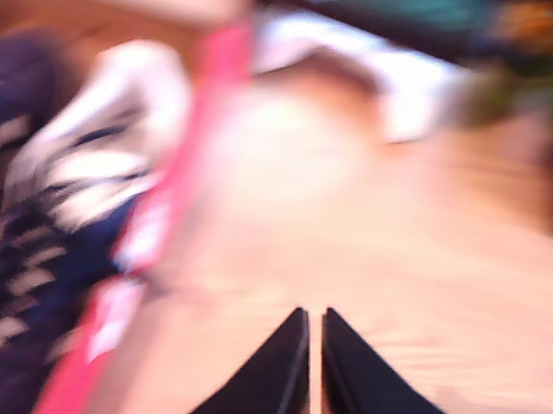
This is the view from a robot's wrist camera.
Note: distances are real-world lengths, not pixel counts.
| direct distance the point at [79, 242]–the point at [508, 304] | 30.1 cm |
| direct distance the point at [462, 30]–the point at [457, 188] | 15.1 cm |
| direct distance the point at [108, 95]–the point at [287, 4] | 13.2 cm |
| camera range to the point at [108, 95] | 40.2 cm |
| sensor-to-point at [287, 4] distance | 42.4 cm |
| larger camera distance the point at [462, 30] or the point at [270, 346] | the point at [462, 30] |
